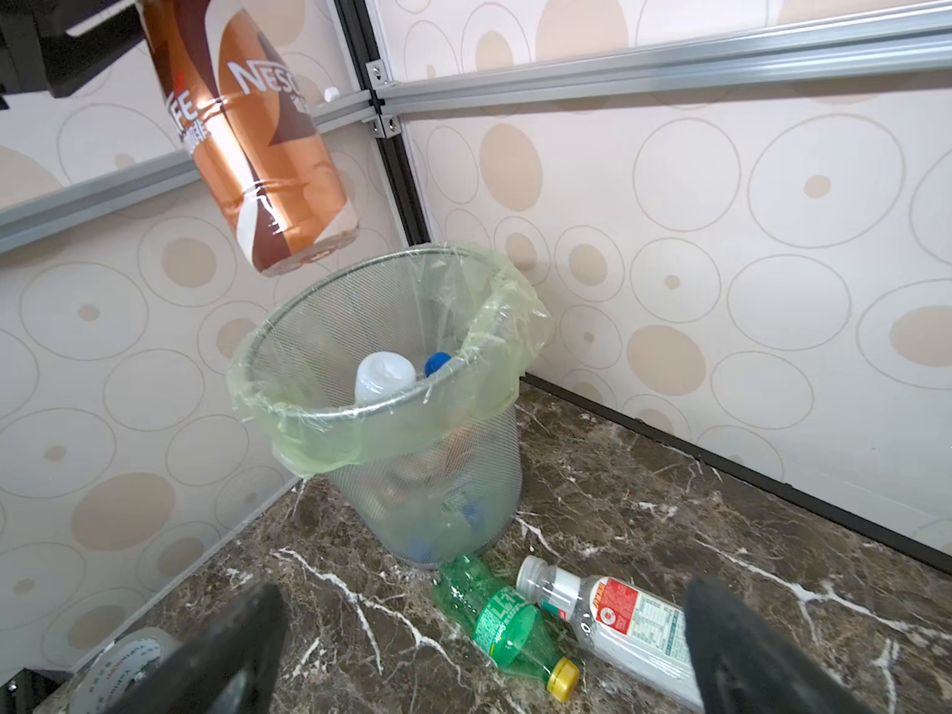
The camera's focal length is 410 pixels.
Pulled directly away from the camera, would the green bottle at (474, 597) lead the way ahead of the brown bottle at (236, 105)?
[a] yes
[b] no
-> [a] yes
Were the two exactly the same model, which would appear bigger in this gripper's view, the green bottle at (474, 597) or the brown bottle at (236, 105)?
[a] the brown bottle
[b] the green bottle
-> [a] the brown bottle
In the camera image, if the gripper moves a little to the right, is it moving toward or away from the yellow cap at (565, 677)?
[a] toward
[b] away from
-> [a] toward
To reach the yellow cap at (565, 677) starting at the brown bottle at (236, 105), which would be the wrong way to move in the image, right or left?
[a] left
[b] right
-> [a] left
If you cropped rows off the bottom of the photo one at a time, which of the brown bottle at (236, 105) or the yellow cap at (565, 677) would disappear first?
[a] the brown bottle
[b] the yellow cap
-> [b] the yellow cap
Listing the brown bottle at (236, 105) and the green bottle at (474, 597) by position from left to right, someone accidentally reversed the order. Which ended up last, the green bottle at (474, 597) or the brown bottle at (236, 105)?
[a] the green bottle
[b] the brown bottle
-> [b] the brown bottle
